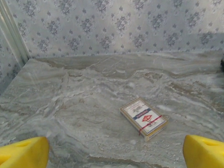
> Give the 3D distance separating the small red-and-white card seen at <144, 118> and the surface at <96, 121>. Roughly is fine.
10cm.
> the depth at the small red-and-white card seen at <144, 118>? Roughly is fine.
33cm.
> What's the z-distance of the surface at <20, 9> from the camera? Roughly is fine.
52cm.
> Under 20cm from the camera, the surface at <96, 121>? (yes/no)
No.
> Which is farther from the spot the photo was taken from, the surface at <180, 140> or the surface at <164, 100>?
The surface at <164, 100>.
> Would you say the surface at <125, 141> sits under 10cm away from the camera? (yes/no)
No.
